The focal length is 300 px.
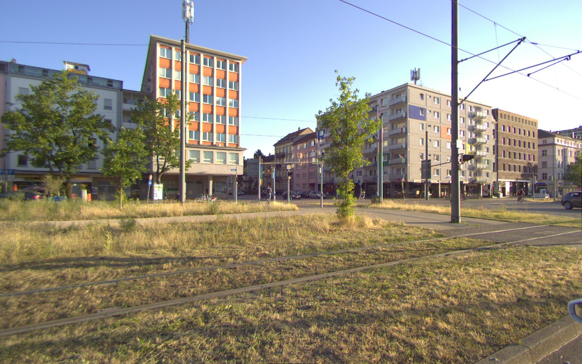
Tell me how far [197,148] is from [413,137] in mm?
39412

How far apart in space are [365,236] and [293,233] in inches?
90.7

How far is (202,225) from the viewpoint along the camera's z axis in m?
11.5

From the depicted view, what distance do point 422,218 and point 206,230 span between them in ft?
31.5

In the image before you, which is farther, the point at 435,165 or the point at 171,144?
the point at 435,165

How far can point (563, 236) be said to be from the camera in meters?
9.20

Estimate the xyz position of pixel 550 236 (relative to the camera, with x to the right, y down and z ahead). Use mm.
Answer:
(8022, 1568, 9288)

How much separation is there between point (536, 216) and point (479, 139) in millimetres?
61095

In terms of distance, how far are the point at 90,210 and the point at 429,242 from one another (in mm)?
16049

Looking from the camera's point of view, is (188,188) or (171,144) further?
(188,188)

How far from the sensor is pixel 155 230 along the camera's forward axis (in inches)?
404

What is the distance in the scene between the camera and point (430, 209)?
714 inches

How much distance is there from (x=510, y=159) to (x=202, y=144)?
7525 cm

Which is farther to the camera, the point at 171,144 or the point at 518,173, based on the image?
the point at 518,173

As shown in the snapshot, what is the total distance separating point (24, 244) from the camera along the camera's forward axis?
7509mm

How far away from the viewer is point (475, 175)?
66489 millimetres

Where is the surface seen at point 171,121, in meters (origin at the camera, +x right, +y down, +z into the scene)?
(-17.95, -8.82, 44.00)

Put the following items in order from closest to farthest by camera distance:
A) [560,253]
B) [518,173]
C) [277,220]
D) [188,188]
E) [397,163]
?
[560,253], [277,220], [188,188], [397,163], [518,173]

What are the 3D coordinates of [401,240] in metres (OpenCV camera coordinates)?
(3.13, 1.58, 8.64)

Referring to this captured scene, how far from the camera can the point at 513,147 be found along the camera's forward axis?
76.5 meters

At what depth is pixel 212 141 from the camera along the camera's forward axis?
4706 centimetres

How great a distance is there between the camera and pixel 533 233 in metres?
10.0

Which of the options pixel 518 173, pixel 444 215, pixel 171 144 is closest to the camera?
pixel 444 215
